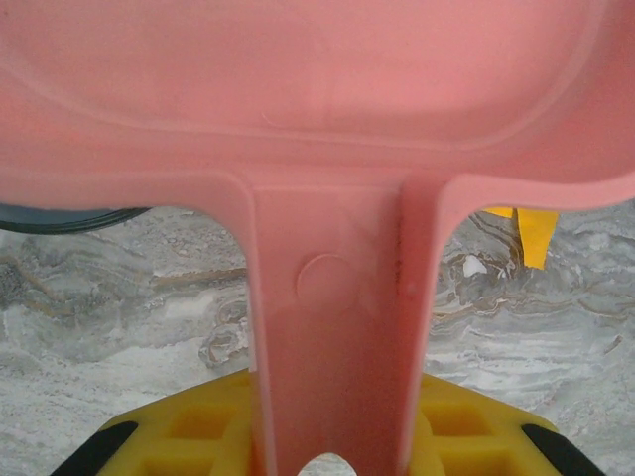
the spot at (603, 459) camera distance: 31.9 centimeters
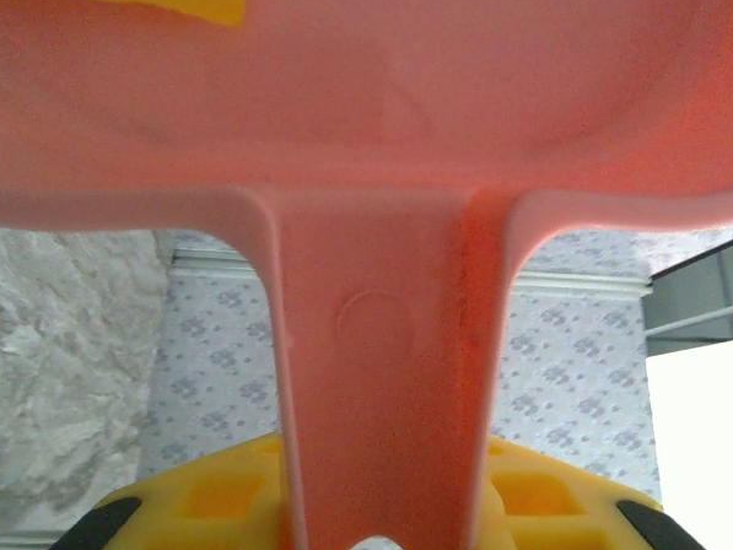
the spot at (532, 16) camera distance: 7.9 centimeters
